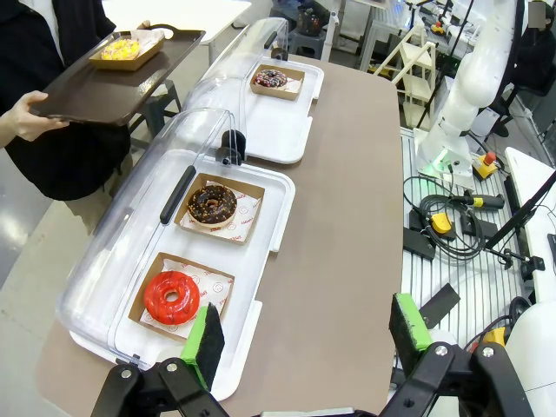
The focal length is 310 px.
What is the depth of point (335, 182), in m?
0.69
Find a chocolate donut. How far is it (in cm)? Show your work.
Location: (213, 204)
Edges: (188, 206), (236, 206)
Size in the image = 236 − 188 = 48 px
Actual size ≈ 9.4 cm
Distance = focal length × actual size ÷ size in the image = 310 × 9.4 ÷ 48 = 60.7 cm
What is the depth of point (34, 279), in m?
1.32
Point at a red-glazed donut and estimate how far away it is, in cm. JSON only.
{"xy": [180, 310], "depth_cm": 45.9}
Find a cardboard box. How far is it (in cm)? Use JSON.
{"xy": [294, 74], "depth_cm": 90.8}
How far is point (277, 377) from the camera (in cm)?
45.1
